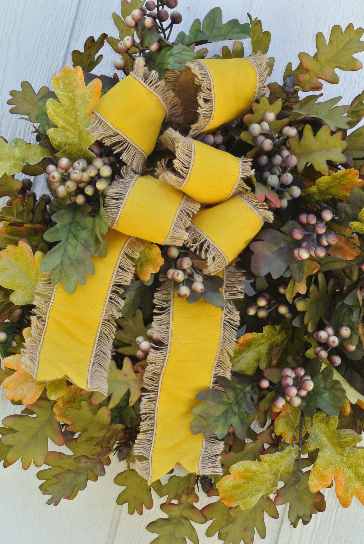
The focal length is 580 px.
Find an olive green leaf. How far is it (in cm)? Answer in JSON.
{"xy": [70, 247], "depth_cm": 55.3}
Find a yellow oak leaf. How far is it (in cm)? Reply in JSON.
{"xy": [73, 114], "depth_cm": 54.4}
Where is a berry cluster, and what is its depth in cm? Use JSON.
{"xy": [274, 158], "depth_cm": 57.4}
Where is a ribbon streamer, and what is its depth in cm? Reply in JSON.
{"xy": [80, 320], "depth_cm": 56.6}
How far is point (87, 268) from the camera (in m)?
0.547
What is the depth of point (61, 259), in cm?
55.3
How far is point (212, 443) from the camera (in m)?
0.602
